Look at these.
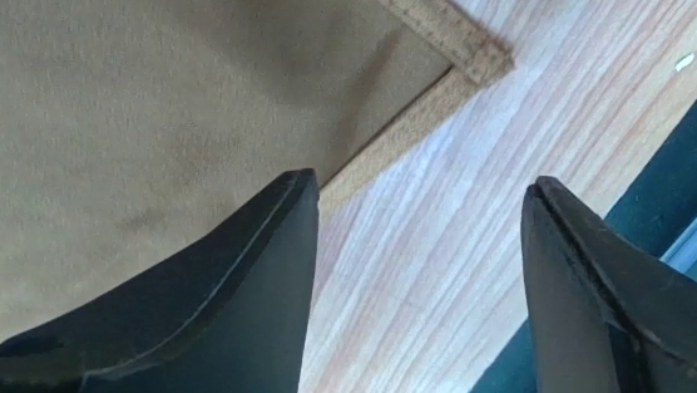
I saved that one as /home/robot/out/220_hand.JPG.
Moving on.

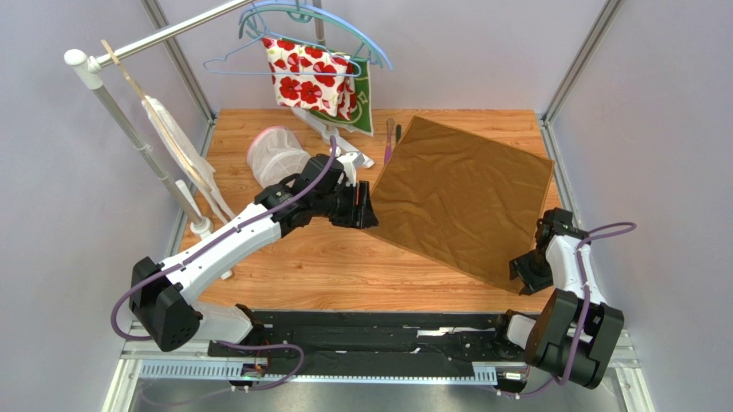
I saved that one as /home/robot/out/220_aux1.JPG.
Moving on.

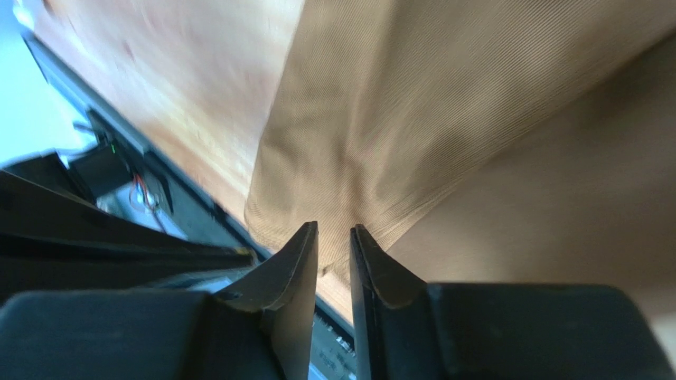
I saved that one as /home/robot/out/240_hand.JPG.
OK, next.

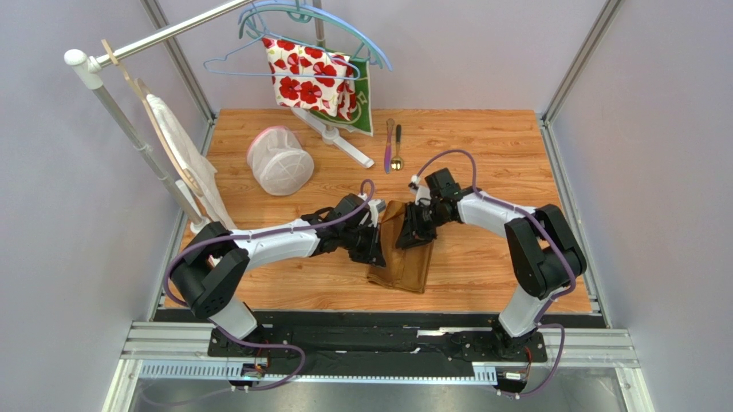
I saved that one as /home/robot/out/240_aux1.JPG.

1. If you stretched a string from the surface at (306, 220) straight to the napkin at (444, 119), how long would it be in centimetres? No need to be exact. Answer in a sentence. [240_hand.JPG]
distance from the surface at (306, 220) to the napkin at (444, 119) is roughly 12 cm
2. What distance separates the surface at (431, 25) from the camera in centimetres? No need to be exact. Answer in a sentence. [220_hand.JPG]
Along the camera's viewing axis, the surface at (431, 25) is 16 cm out.
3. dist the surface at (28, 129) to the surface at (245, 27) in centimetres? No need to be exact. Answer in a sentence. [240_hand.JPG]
A string stretched from the surface at (28, 129) to the surface at (245, 27) would measure 69 cm.
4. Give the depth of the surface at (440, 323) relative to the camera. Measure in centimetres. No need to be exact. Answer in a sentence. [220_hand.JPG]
As far as I can tell, the surface at (440, 323) is 23 cm from the camera.
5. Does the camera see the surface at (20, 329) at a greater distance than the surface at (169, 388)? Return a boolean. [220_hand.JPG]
True
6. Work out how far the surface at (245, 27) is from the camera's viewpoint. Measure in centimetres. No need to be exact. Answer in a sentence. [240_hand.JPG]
As far as I can tell, the surface at (245, 27) is 17 cm from the camera.
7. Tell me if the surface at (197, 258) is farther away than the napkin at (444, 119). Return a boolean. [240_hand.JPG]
True
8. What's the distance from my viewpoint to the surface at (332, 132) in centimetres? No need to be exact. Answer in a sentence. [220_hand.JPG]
The distance between the camera and the surface at (332, 132) comes out to 18 cm.
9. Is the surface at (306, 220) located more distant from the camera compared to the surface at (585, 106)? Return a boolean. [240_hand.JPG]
True
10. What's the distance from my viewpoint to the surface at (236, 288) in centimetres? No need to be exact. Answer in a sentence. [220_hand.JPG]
The estimated depth of the surface at (236, 288) from the camera is 10 cm.
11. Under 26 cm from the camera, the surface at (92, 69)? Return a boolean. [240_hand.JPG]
False
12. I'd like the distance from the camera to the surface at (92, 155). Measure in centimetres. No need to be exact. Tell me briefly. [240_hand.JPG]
The surface at (92, 155) is at a depth of 44 cm.
